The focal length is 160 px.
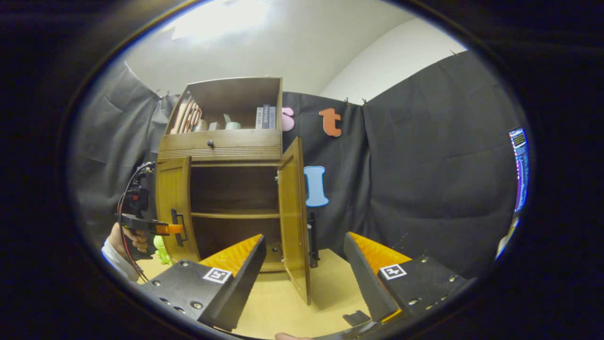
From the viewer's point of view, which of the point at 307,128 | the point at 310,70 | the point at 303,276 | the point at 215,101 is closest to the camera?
the point at 303,276

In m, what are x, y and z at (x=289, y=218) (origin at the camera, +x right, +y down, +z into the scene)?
(-0.033, 0.127, 0.363)

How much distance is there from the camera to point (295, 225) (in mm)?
314

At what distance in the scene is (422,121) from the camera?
65.8 centimetres

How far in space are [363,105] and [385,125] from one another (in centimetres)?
39.0

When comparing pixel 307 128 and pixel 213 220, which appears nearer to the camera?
pixel 213 220

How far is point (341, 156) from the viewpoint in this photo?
103.4 cm

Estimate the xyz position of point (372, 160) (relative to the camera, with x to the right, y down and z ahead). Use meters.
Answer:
(0.523, -0.110, 1.046)

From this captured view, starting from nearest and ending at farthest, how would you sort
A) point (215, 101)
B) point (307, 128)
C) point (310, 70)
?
point (215, 101), point (307, 128), point (310, 70)

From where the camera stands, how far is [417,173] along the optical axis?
2.291 feet

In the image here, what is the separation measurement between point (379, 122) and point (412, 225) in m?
0.862

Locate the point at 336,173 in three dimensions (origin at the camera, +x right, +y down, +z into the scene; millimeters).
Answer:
(227, -1, 998)

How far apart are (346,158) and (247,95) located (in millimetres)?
796

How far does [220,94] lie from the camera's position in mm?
635

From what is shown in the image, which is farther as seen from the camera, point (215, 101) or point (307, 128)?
point (307, 128)

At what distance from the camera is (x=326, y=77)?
1.869m

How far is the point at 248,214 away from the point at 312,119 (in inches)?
32.32

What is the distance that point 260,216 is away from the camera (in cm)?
49.3

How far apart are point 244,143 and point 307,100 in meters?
0.773

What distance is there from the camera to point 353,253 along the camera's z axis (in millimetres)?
114

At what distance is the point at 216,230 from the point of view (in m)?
0.693

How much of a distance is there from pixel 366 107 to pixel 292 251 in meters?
1.325
